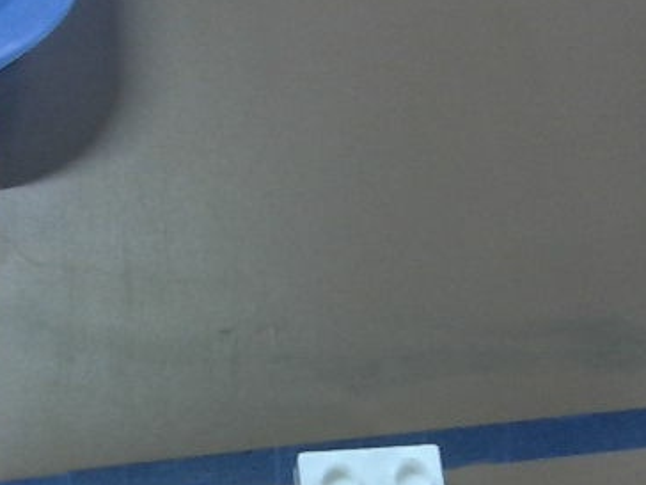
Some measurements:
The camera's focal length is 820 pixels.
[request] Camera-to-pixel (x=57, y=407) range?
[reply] 0.201 metres
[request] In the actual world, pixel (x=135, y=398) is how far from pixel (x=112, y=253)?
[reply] 0.042 metres
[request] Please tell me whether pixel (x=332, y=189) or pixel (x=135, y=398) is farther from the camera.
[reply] pixel (x=332, y=189)
